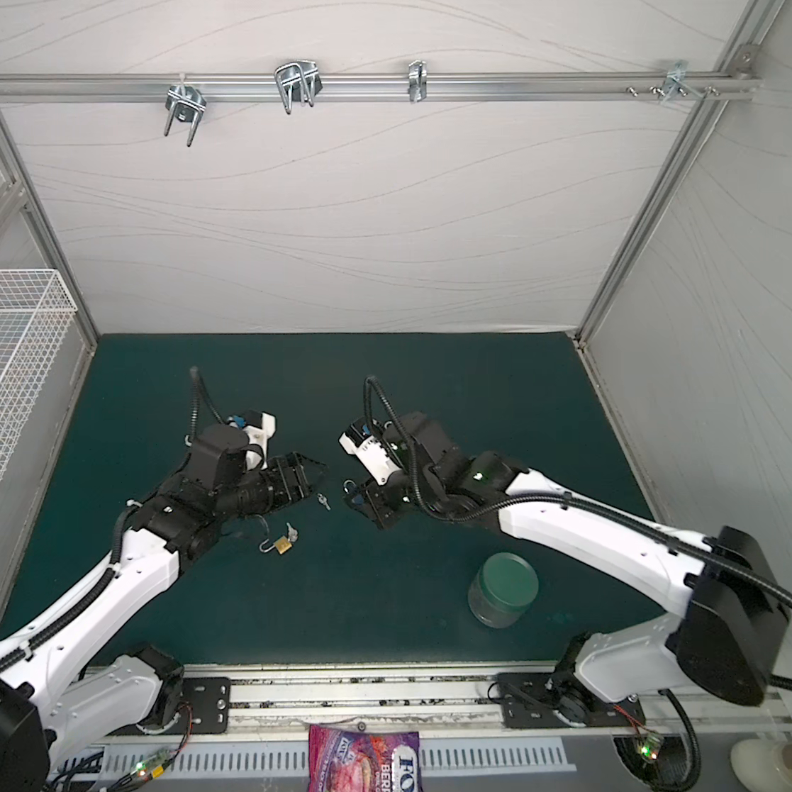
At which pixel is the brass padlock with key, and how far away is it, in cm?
(282, 544), 90.4 cm
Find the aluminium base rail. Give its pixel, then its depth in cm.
(425, 703), 76.8 cm
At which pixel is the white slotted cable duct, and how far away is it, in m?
(185, 759), 0.714 m
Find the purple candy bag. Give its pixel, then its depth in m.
(337, 758), 0.691 m
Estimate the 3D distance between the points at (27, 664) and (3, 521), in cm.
59.5
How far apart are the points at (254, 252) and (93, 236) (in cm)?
32.5
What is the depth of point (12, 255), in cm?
96.3
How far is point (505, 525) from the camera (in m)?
0.562
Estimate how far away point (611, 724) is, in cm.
73.6
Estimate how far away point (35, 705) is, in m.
0.398
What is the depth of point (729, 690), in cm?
44.9
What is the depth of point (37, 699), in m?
0.410
